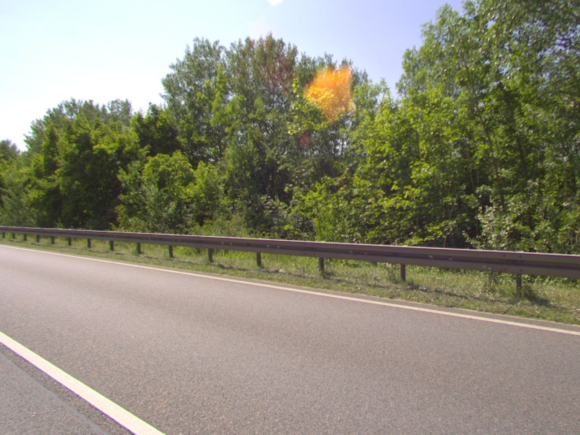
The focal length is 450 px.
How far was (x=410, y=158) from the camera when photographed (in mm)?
14444

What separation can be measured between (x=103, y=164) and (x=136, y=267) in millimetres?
17475

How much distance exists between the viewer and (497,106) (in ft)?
46.7

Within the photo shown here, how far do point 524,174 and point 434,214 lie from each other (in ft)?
9.80

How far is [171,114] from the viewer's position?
29388 millimetres

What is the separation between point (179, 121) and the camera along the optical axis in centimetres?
3237

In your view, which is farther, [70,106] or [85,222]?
[70,106]

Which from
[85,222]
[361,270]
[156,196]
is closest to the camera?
[361,270]

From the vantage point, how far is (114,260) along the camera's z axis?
45.7 ft

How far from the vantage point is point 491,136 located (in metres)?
15.9

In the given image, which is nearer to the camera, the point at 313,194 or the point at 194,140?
the point at 313,194

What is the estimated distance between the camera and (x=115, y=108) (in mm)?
53401

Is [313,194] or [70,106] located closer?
[313,194]

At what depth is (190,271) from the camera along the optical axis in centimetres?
1082

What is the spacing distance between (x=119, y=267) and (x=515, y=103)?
43.8ft

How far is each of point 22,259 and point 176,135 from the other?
15334mm

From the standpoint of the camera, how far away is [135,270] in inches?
452

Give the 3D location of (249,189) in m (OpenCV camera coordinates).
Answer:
(-1.94, -1.30, 21.82)

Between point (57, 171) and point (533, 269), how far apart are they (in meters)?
26.2

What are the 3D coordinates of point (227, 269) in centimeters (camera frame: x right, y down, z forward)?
(-143, 116, 1062)

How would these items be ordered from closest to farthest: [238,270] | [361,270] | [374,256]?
[374,256], [361,270], [238,270]

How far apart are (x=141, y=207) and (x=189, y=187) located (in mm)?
3477

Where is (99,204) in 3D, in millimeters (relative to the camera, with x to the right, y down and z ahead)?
(-10497, -705, 25794)
